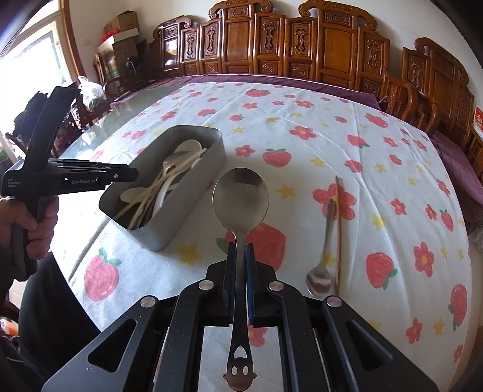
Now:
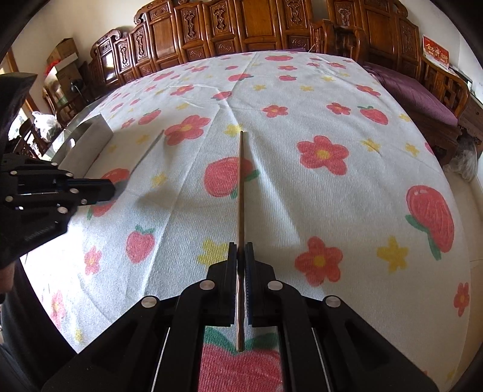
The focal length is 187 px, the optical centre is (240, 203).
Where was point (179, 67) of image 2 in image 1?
[271, 87]
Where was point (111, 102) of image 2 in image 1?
[191, 100]
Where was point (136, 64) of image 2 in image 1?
[202, 59]
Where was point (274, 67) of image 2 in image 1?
[379, 136]
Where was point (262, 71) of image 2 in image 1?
[373, 141]
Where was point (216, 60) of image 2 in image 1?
[316, 97]
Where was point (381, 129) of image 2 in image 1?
[449, 237]
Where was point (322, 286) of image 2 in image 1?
[413, 344]
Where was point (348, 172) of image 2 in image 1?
[432, 274]
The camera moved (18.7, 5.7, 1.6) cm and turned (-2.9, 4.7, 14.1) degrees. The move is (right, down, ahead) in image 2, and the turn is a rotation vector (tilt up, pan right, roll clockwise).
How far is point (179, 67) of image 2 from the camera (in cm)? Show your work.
Same point in image 1: (271, 87)
Lens distortion: too large to triangulate
Estimated depth ≈ 50.9 cm
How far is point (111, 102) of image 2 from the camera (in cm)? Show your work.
Same point in image 1: (191, 100)
Lens distortion: too large to triangulate
Estimated depth ≈ 48.7 cm
